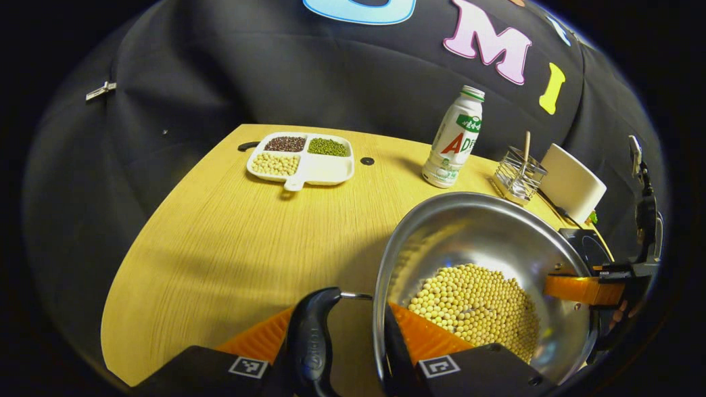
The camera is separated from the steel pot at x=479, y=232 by 21.6 centimeters.
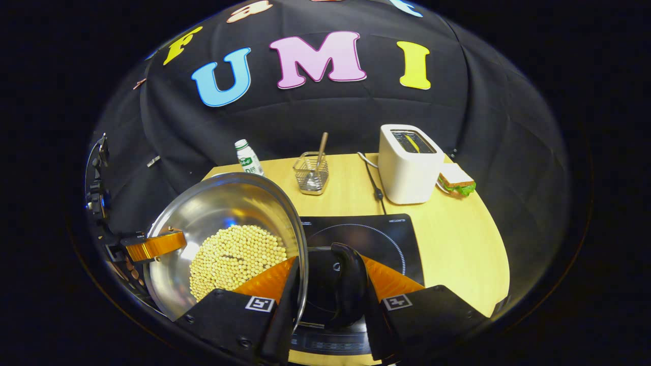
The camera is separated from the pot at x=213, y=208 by 20.5 centimeters.
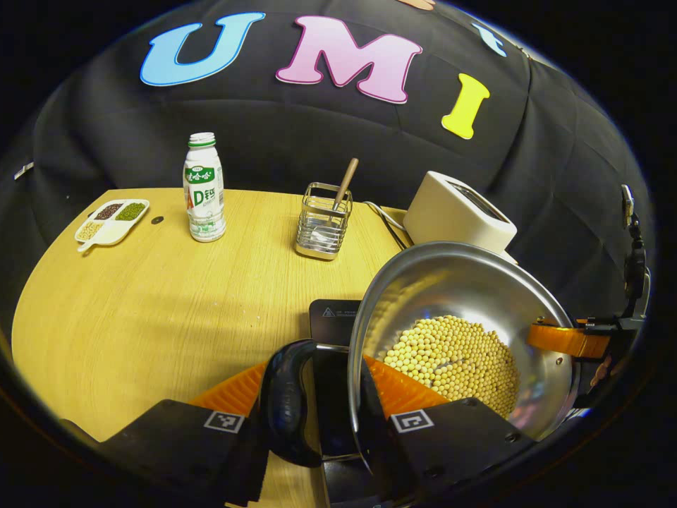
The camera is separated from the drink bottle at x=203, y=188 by 27.5 centimeters.
